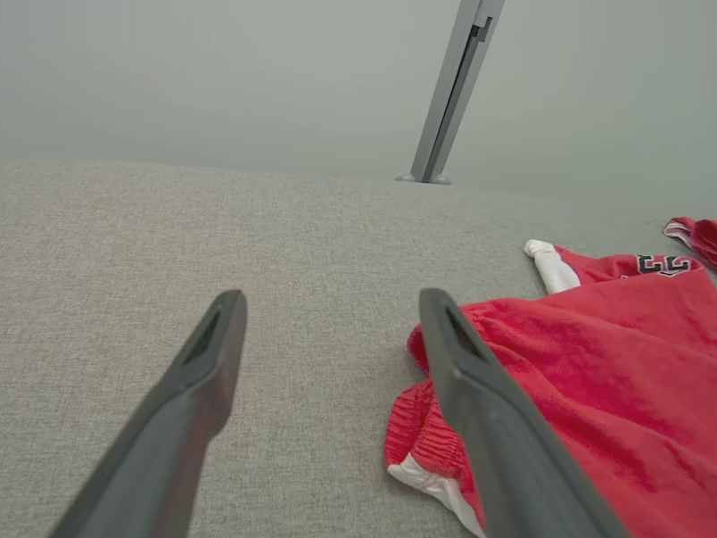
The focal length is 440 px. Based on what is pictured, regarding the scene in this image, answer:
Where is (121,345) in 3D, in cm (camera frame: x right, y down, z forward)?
(-13.6, 4.4, 24.5)

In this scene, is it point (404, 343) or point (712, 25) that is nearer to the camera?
point (404, 343)

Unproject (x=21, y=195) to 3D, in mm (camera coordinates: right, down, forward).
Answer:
(-283, -62, 352)

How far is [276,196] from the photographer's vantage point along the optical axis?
414 millimetres

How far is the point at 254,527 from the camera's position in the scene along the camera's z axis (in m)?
0.188

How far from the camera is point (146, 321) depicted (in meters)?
0.261

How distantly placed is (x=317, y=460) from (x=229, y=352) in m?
0.149

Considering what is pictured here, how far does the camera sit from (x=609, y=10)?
0.699 metres

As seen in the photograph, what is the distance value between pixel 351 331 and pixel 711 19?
0.884 meters

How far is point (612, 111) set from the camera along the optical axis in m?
0.806

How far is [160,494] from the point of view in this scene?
0.195 feet

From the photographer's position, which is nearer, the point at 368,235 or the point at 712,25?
the point at 368,235

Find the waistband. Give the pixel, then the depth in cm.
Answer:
[424, 440], 19.8 cm

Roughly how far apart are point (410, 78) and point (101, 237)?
0.548m

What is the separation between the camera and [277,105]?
2.247 ft

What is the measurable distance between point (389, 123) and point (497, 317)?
561 mm

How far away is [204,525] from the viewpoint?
0.603 feet

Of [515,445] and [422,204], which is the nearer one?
[515,445]

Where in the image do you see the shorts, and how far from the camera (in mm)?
(629,403), 234 mm
